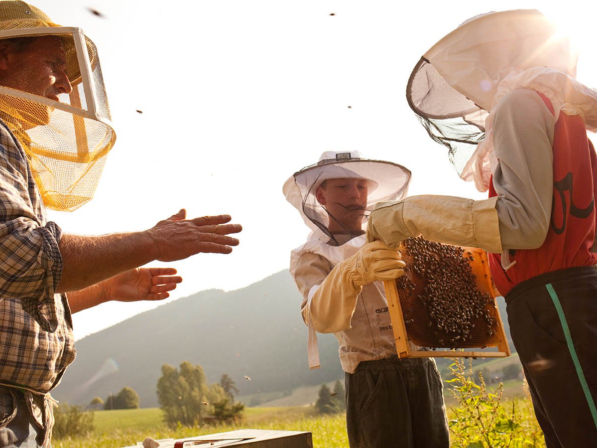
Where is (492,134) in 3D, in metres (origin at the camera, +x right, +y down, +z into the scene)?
(0.98, -0.45, 2.32)

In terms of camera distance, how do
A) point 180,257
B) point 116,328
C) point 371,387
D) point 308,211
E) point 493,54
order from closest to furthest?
1. point 180,257
2. point 493,54
3. point 371,387
4. point 308,211
5. point 116,328

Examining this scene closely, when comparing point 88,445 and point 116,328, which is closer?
point 88,445

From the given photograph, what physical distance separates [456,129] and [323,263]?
135 centimetres

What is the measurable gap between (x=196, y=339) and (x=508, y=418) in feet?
174

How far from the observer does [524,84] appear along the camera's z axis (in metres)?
2.27

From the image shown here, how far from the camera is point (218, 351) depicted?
169 ft

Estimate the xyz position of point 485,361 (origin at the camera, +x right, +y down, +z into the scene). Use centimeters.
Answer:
(871, 640, 2146)

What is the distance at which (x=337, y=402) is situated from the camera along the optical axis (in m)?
15.5

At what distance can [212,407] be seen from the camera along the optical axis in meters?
16.3

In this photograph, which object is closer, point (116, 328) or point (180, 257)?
point (180, 257)

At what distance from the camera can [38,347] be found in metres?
2.05

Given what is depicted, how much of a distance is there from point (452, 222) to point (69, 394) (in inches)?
2212

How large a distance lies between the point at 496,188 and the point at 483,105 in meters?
0.62

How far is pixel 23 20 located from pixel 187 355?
54.7 m

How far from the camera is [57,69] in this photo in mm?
2411

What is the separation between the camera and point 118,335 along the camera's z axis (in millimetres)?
63540

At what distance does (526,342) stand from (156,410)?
89.2 ft

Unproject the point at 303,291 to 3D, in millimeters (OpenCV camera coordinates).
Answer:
(40, 490, 3357)

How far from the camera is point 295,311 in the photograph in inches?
1973

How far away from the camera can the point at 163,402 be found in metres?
25.7

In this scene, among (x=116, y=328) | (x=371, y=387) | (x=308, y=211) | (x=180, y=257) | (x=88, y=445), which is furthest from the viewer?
(x=116, y=328)

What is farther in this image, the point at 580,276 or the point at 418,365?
the point at 418,365
